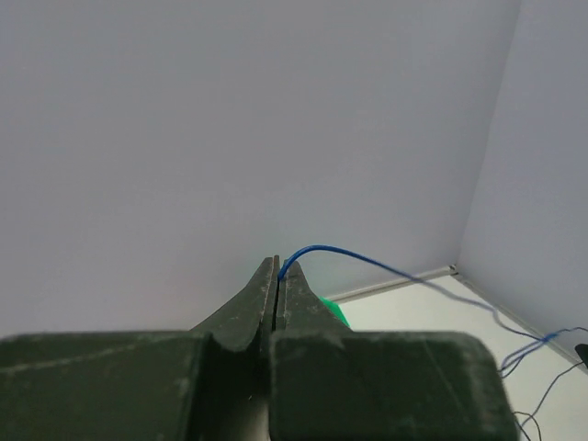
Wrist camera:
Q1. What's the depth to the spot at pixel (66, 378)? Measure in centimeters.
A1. ~3.1 cm.

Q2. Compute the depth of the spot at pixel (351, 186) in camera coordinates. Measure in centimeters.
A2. ~84.6 cm.

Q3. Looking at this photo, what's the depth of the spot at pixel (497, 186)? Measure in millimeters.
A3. ~945 mm.

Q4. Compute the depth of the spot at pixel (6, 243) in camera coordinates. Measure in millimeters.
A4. ~618 mm.

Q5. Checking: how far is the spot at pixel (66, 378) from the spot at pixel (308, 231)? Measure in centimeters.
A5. ~82.4 cm.

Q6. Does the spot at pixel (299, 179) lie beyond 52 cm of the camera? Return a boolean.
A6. True

